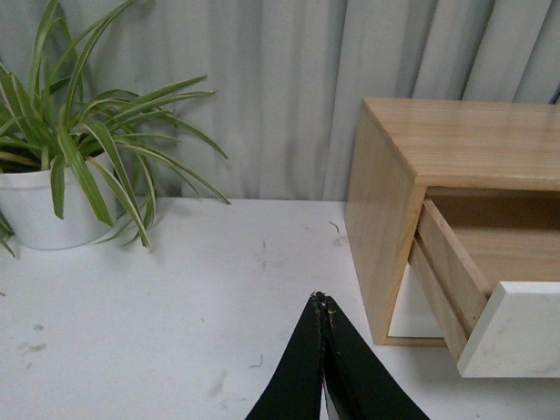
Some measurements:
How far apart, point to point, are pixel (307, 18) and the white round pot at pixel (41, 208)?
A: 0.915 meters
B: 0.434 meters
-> B
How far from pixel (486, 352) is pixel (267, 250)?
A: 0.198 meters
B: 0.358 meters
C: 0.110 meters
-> B
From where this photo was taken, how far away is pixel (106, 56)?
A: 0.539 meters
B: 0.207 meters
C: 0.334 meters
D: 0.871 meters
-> A
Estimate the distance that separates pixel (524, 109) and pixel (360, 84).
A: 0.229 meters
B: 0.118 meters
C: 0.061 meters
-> A
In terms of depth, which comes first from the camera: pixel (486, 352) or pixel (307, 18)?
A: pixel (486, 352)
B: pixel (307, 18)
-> A
